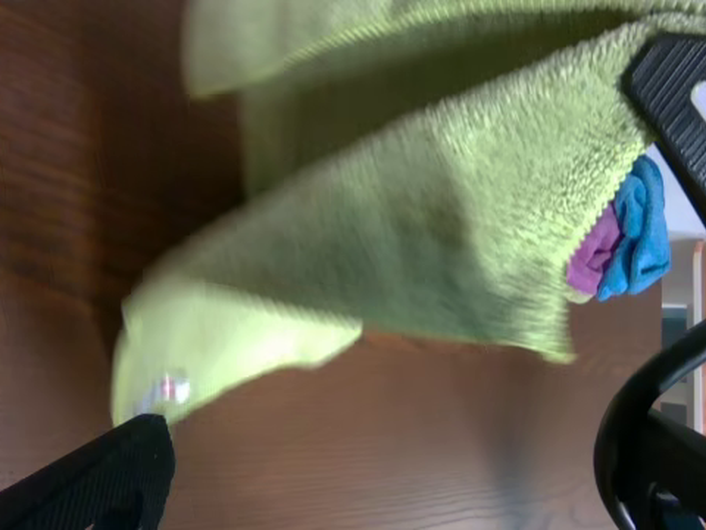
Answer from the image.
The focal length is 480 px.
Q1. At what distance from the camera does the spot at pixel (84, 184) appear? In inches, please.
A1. 10.4

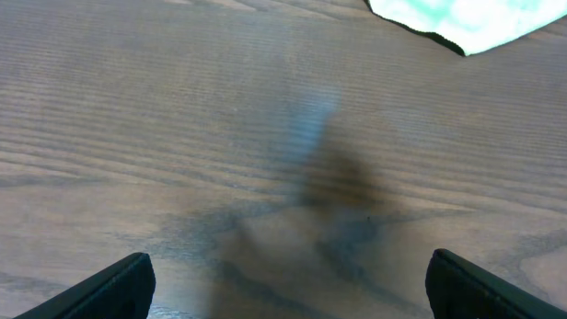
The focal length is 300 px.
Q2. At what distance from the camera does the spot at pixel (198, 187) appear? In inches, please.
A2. 7.8

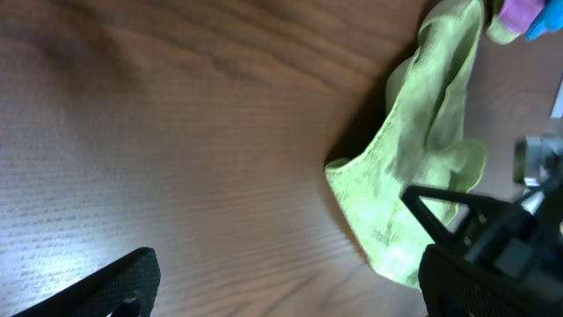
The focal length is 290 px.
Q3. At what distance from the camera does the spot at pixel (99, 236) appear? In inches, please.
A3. 6.3

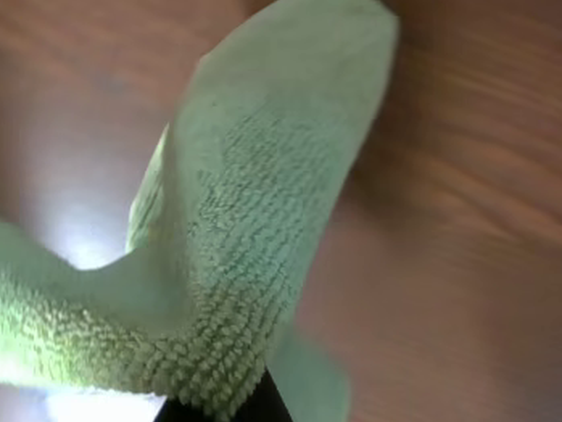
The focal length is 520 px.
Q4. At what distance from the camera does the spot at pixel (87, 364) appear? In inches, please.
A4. 3.4

